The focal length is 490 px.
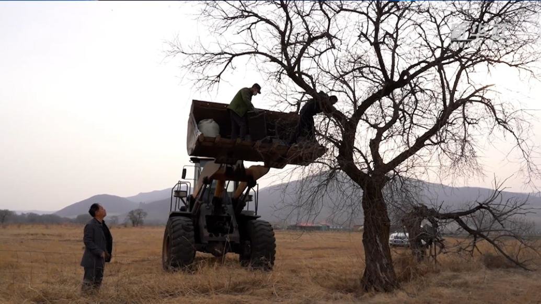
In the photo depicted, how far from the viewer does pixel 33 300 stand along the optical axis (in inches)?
291

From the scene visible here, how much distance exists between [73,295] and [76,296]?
0.25 ft

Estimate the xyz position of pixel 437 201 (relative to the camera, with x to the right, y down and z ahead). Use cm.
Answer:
(333, 99, 970)

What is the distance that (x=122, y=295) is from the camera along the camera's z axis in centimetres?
753

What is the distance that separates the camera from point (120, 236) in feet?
105

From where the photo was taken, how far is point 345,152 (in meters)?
8.18

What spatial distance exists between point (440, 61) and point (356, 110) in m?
1.65

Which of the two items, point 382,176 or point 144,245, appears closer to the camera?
point 382,176

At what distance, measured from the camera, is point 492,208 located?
30.9 ft

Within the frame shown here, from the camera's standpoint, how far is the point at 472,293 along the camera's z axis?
8.12 metres

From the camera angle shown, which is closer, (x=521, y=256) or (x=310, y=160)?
(x=310, y=160)

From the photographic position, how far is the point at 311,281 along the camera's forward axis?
9125mm

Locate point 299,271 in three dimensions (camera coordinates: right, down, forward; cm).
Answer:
(66, 275, 1123)

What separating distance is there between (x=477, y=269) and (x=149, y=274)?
7203mm

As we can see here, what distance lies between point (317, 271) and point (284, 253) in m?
8.19

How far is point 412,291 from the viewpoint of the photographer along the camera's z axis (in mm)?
8008

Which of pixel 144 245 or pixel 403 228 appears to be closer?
pixel 403 228

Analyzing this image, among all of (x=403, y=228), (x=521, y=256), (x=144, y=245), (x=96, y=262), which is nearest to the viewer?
(x=96, y=262)

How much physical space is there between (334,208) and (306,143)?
119 centimetres

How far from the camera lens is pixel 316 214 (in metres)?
8.08

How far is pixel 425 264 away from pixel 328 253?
8.79m

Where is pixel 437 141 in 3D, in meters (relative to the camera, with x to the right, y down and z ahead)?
(2.89, -0.18, 8.41)

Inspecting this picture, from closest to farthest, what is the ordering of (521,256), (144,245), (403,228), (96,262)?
(96,262) → (403,228) → (521,256) → (144,245)
